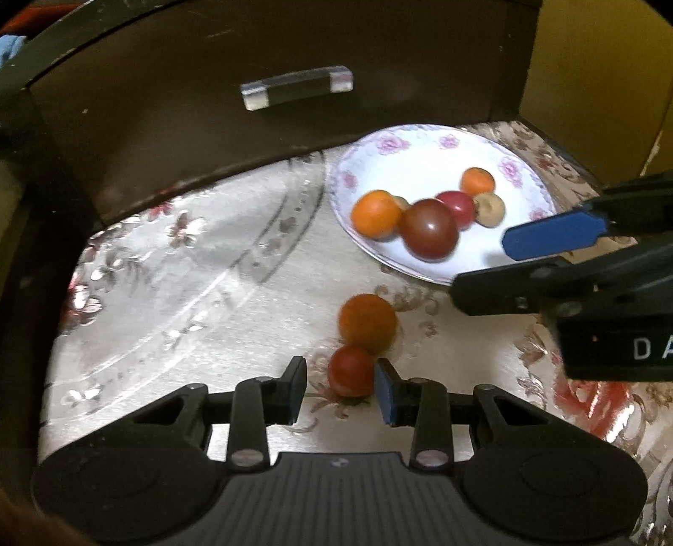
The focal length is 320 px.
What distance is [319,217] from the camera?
25.5cm

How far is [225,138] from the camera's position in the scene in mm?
251

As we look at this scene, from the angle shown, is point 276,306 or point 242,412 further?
point 276,306

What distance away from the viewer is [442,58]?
0.792ft

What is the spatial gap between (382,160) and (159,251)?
214 millimetres

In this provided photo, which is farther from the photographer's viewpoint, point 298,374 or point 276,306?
point 276,306

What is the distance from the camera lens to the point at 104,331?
20.1 centimetres

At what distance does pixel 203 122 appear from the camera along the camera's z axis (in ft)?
0.761

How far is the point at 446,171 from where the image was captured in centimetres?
26.7

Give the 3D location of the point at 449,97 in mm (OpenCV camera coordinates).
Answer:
(119, -188, 281)

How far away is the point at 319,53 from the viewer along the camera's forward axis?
21.6 cm

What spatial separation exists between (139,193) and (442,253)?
0.275 metres

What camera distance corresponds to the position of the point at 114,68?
0.160 m

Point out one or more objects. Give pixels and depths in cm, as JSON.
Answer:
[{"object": "white floral plate", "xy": [421, 168], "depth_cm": 27.0}, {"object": "big dark tomato", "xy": [429, 230], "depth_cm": 19.1}, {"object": "small red tomato", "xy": [351, 371], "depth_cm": 14.7}, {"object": "metal handle", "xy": [296, 86], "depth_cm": 22.0}]

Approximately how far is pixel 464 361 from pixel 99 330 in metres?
0.276

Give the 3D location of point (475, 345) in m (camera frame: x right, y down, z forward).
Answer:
(0.090, 0.046, 0.186)

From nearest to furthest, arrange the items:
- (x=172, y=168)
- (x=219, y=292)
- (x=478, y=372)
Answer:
1. (x=478, y=372)
2. (x=219, y=292)
3. (x=172, y=168)

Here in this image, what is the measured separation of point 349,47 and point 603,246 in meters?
0.293
